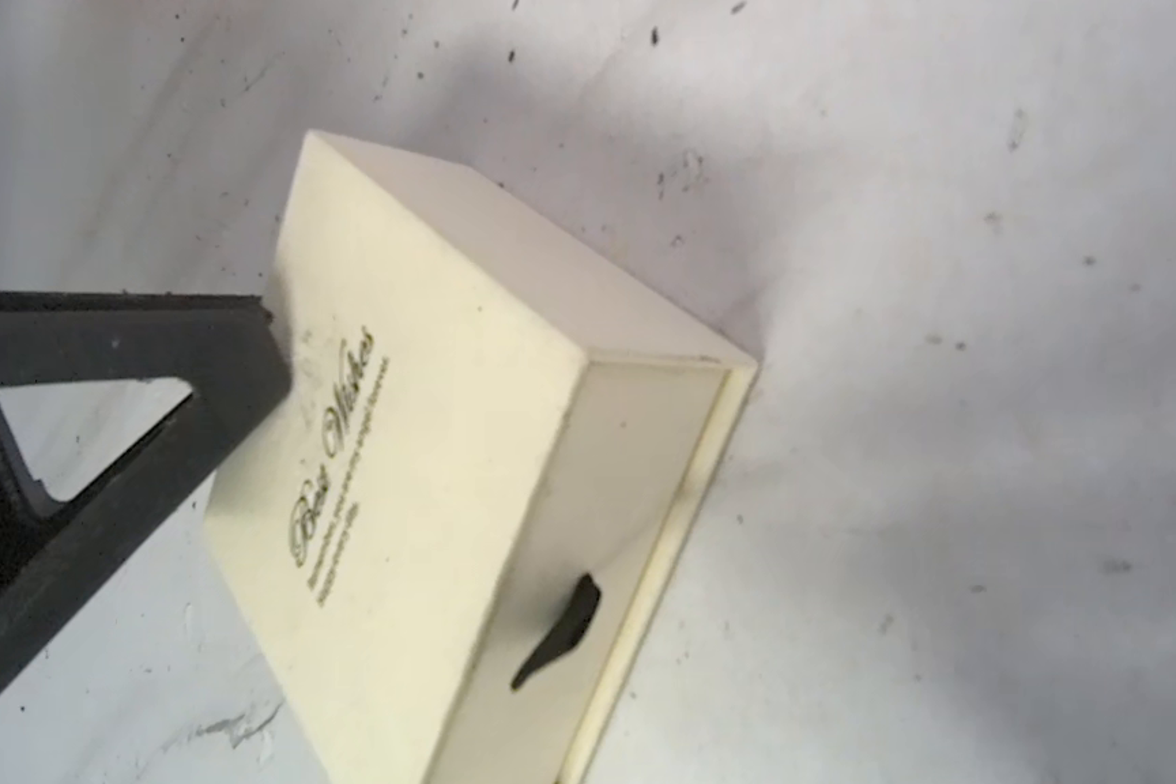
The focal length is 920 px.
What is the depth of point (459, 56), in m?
0.185
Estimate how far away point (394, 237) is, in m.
0.137
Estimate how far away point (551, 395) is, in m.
0.111
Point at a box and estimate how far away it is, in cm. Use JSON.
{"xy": [452, 512], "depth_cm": 12.4}
